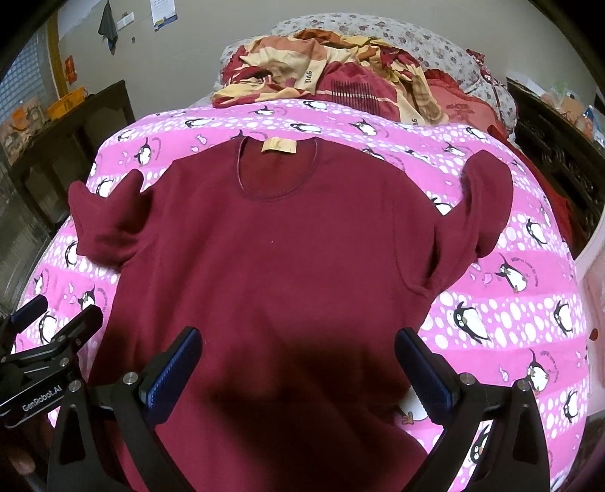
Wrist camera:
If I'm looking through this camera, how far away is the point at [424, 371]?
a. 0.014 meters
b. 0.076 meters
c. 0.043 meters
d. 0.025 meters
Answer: b
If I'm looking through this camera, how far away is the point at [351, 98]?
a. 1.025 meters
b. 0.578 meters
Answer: b
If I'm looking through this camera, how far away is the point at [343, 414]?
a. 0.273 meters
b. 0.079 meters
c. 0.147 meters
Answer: c
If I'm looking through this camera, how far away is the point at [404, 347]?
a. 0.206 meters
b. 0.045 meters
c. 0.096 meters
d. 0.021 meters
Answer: c
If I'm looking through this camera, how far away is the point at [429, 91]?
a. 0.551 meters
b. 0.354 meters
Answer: a
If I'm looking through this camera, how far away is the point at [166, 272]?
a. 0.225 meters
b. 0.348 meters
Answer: a
